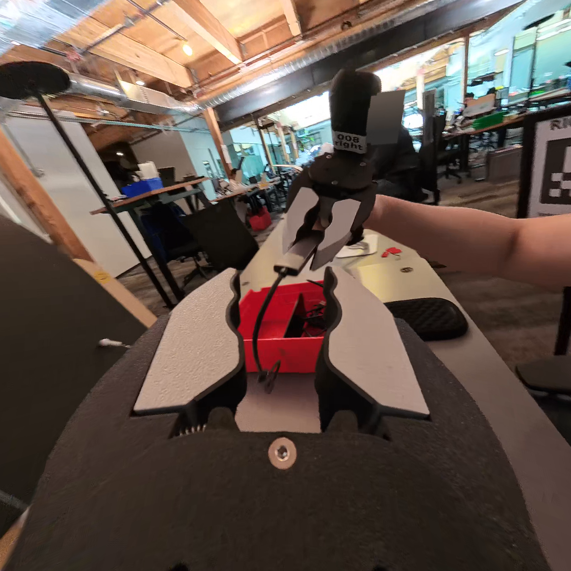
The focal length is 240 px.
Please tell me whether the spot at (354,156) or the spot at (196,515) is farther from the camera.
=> the spot at (354,156)
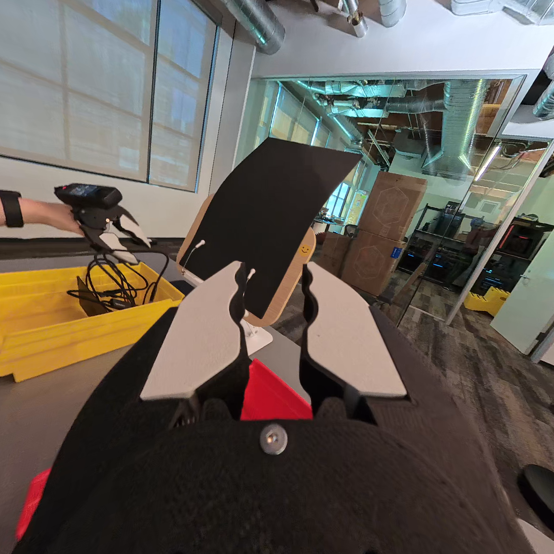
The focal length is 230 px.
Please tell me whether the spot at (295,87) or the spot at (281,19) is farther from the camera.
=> the spot at (295,87)
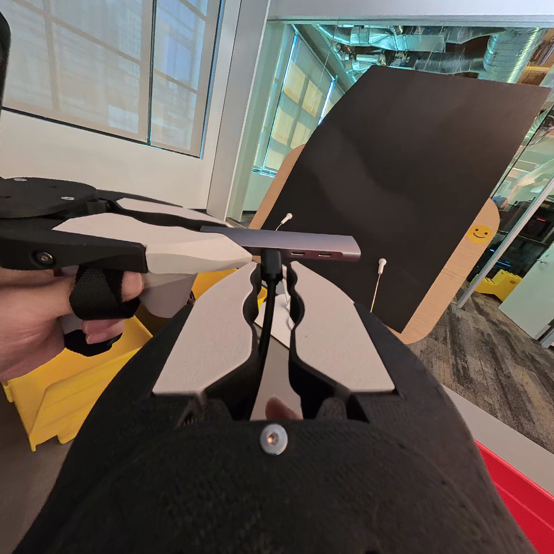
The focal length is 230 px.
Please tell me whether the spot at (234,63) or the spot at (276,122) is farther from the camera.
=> the spot at (276,122)
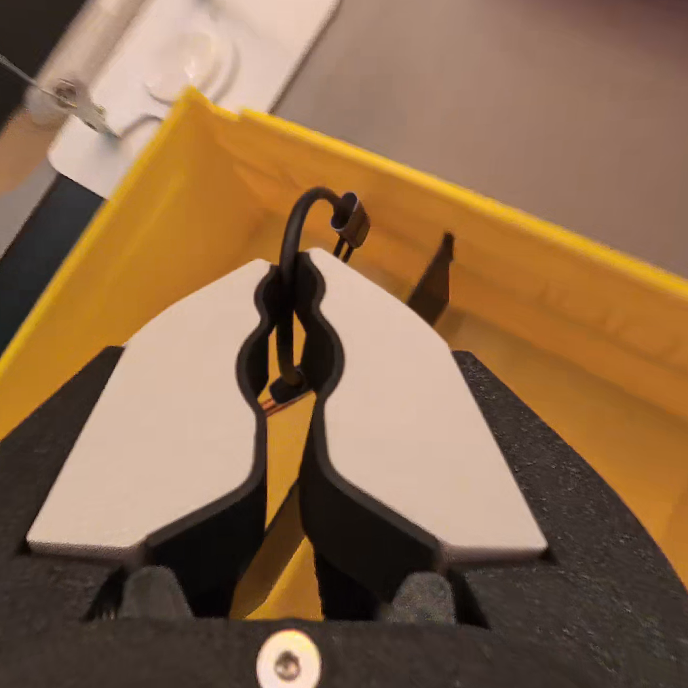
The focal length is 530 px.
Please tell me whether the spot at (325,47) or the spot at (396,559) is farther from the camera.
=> the spot at (325,47)
